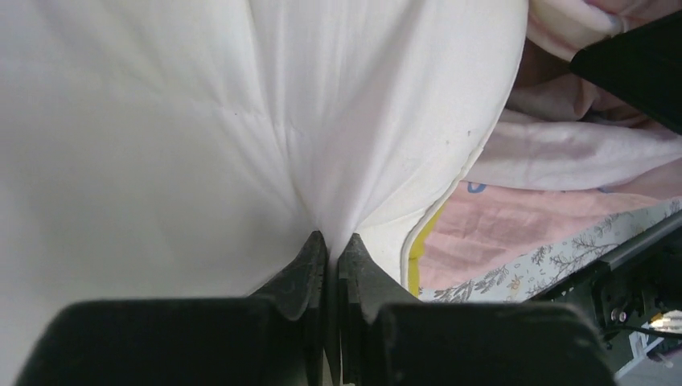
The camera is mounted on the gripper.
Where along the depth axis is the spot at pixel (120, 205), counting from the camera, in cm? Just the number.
19.3
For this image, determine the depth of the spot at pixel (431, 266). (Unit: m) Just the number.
0.274
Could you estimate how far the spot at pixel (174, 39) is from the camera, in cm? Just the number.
18.4
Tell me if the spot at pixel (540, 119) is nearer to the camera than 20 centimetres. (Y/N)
N
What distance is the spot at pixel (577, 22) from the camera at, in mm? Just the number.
196
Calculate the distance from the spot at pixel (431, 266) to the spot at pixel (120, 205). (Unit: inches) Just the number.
8.6
